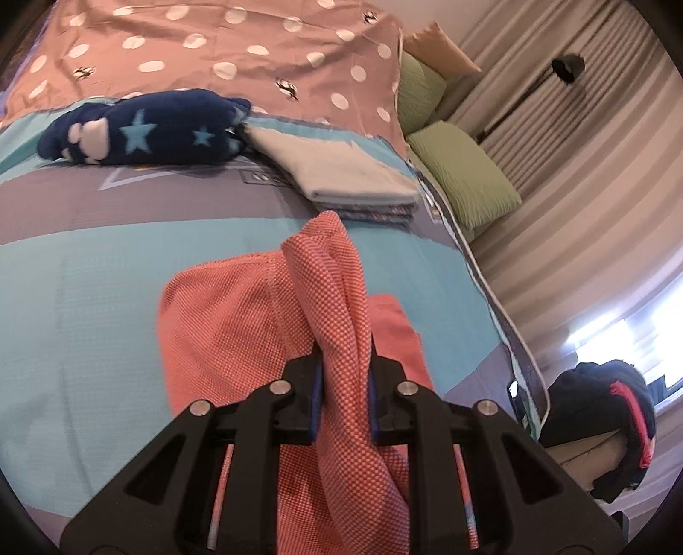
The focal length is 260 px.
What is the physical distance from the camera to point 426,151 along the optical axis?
40.66 inches

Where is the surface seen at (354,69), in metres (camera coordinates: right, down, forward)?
(0.048, -0.742, 0.758)

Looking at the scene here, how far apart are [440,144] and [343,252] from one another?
1.130 m

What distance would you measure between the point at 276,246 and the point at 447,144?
105.6 centimetres

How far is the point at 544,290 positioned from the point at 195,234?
1.284 m

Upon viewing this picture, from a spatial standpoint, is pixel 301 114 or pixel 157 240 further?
pixel 301 114

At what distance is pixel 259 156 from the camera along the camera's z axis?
36.0cm

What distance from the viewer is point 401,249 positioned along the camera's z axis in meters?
0.385

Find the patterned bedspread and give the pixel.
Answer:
[86,299]

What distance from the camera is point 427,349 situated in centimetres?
29.7

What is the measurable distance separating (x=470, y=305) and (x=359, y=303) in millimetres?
449

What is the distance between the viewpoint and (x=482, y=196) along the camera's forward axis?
868mm

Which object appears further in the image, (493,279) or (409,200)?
(493,279)

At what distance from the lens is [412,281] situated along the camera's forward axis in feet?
1.157

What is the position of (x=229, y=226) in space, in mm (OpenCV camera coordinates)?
(-115, -46, 249)

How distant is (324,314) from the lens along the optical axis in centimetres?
10.2

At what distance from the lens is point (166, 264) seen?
192 millimetres

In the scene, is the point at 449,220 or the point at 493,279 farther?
the point at 493,279
